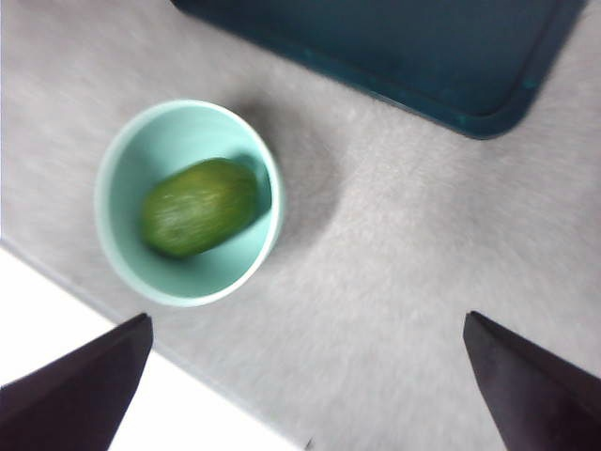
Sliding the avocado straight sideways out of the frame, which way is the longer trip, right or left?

right

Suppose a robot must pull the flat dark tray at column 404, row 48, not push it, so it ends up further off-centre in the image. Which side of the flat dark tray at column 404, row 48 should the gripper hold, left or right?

right

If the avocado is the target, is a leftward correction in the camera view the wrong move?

no

